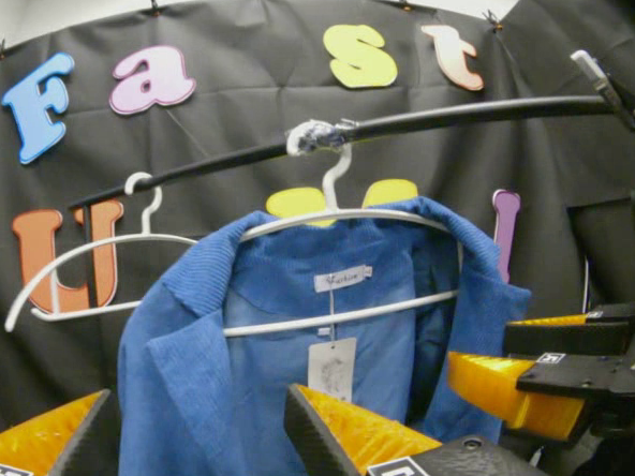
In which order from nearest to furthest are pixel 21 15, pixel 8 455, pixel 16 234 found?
pixel 8 455 < pixel 16 234 < pixel 21 15

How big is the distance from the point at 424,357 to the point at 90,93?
2.925ft

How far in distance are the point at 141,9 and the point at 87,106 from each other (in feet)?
1.423

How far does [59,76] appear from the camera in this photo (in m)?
0.608

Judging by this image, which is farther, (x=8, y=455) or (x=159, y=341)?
(x=159, y=341)

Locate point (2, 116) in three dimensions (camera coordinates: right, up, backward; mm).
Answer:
(-781, 395, -558)

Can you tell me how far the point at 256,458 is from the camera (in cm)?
26.0

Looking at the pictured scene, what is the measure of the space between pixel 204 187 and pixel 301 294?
50.0 cm

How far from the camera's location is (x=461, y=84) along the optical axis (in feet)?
2.482

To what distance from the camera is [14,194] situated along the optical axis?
1.858 ft

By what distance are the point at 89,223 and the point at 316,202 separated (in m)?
0.436

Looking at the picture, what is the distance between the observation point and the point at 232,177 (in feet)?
2.294

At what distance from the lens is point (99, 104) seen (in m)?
0.638

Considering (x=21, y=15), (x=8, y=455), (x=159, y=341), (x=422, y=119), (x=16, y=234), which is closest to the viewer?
(x=8, y=455)

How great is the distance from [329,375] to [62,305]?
2.113ft

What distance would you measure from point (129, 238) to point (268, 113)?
1.630ft

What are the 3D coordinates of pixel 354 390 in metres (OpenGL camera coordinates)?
(0.043, -0.153, -0.284)

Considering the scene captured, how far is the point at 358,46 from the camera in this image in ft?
2.453

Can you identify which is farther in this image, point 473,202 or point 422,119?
point 473,202

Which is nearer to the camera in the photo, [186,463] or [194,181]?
[186,463]

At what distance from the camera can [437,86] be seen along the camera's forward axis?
76.1 cm

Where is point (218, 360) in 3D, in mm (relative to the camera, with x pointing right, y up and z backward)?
(-61, -93, -207)

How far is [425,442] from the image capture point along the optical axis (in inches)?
3.61
